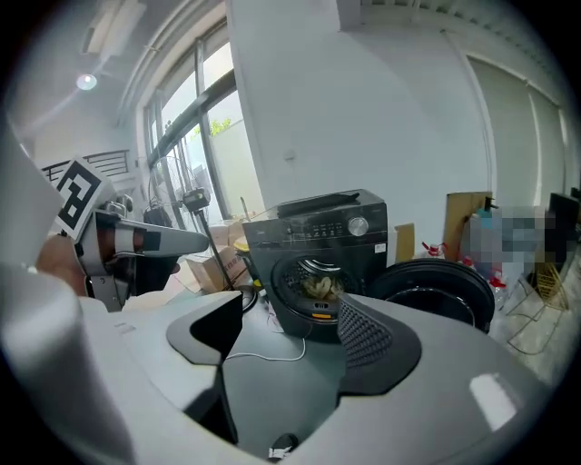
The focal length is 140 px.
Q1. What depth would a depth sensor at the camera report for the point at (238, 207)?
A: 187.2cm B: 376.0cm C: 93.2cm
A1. A

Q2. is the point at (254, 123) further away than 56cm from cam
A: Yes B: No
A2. A

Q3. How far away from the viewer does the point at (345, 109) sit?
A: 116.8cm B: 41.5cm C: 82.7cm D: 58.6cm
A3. C

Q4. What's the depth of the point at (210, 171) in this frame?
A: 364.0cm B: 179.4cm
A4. B

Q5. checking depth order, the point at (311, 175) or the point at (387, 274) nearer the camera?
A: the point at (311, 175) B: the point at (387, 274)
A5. B

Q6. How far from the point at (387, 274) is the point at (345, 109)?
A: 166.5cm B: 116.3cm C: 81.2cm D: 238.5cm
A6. B

